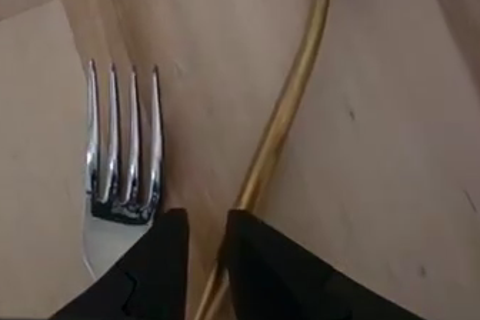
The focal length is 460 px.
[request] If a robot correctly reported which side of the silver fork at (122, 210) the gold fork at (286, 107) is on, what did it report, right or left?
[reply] Right.
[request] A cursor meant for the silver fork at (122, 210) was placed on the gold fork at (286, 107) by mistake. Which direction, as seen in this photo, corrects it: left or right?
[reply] Left.
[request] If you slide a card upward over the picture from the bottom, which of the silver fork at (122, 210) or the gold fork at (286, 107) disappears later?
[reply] The gold fork.
